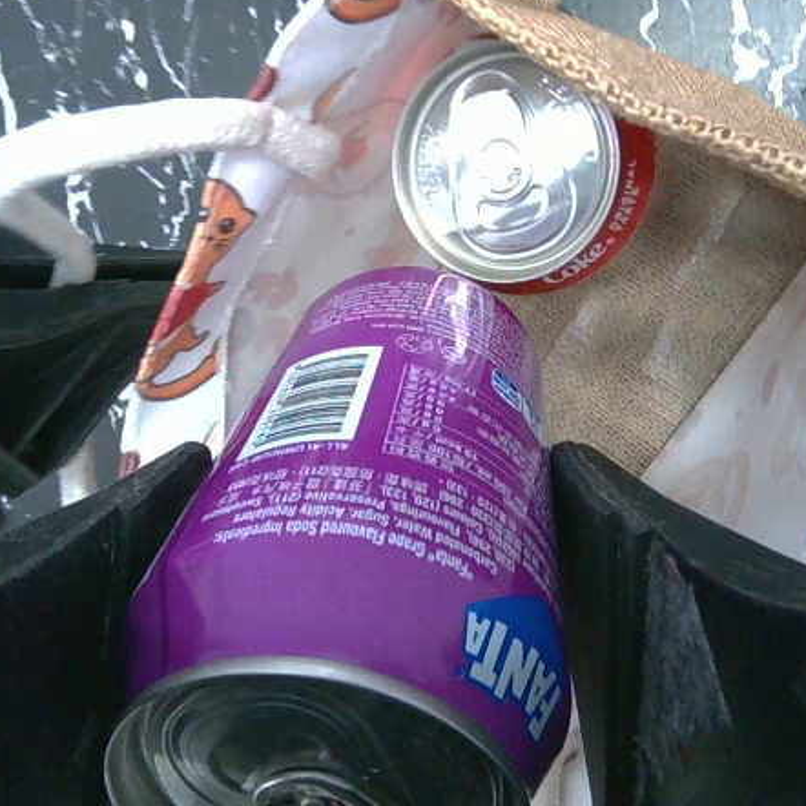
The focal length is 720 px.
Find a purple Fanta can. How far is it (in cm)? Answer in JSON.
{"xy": [341, 637], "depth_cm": 8.1}
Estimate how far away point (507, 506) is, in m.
0.106
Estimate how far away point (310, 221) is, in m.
0.185
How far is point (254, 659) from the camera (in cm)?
8.0
